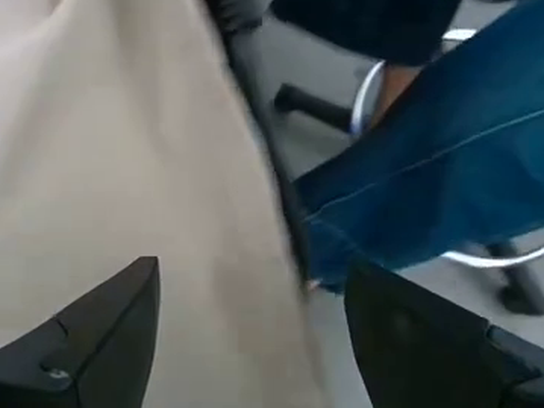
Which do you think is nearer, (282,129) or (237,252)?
(237,252)

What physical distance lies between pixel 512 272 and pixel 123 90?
116.4 cm

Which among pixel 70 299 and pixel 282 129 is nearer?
pixel 70 299

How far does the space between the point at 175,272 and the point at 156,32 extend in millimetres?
66

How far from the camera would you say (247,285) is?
0.437 feet

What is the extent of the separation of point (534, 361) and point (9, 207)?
117mm

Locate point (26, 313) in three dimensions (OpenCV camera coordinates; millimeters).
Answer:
(-63, 28, 118)

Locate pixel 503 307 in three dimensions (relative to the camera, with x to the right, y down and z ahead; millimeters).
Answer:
(494, 223, 1155)

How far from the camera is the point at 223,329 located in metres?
0.131

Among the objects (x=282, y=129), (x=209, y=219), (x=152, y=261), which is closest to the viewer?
(x=152, y=261)

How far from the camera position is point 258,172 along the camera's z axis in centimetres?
13.2

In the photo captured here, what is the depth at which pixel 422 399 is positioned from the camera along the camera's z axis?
0.079m

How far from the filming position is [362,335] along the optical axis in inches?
3.88

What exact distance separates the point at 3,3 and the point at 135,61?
44 millimetres

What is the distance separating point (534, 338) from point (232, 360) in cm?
117.7

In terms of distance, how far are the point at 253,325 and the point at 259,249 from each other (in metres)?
0.020

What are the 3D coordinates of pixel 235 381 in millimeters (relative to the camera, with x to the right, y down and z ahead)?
(-10, 47, 130)

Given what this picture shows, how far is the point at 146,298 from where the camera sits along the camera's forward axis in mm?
87

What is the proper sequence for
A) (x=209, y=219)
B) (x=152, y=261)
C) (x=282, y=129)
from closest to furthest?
1. (x=152, y=261)
2. (x=209, y=219)
3. (x=282, y=129)

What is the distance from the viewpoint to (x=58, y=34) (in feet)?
0.424

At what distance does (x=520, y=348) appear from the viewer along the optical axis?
0.234ft

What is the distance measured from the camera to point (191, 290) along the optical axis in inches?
5.13

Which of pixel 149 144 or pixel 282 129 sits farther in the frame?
pixel 282 129
